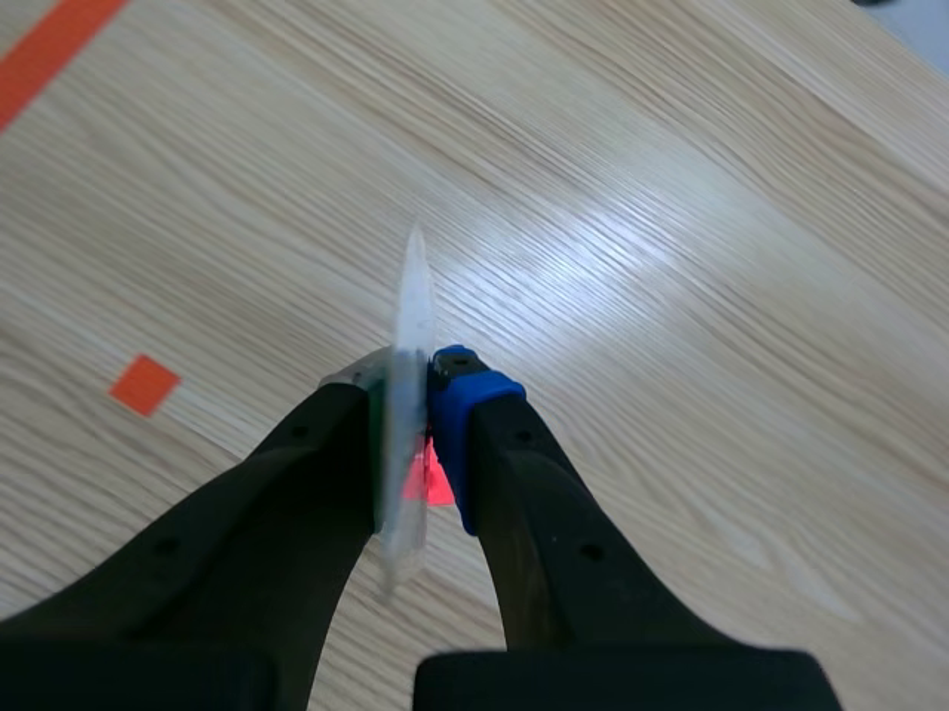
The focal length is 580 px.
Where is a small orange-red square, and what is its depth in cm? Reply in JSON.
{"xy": [146, 381], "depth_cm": 23.5}
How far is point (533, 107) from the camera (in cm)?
29.8
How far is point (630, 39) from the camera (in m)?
0.320
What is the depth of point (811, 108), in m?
0.346
